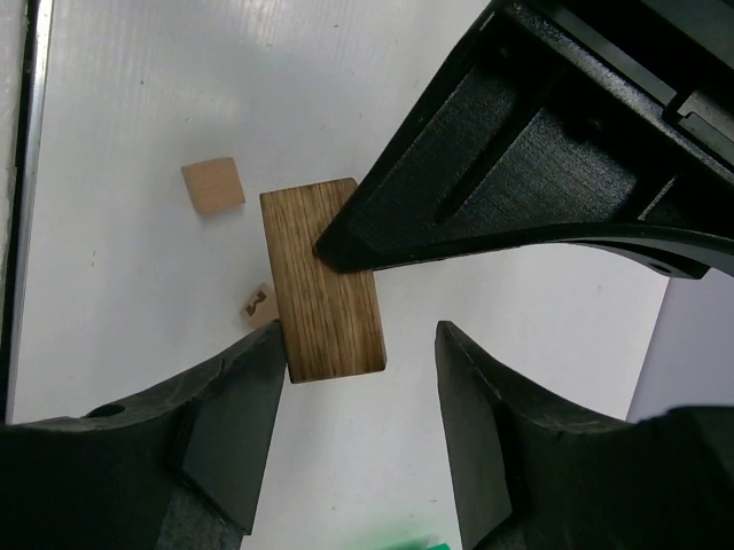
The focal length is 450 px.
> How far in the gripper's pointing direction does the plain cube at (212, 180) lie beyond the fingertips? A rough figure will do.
14 cm along the approach axis.
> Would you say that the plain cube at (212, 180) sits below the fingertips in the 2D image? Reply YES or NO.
NO.
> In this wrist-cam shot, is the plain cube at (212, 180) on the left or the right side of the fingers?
From what I can see, left.
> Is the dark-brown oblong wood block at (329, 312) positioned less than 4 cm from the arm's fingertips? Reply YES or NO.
YES.
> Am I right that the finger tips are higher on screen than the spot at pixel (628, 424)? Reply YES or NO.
YES.
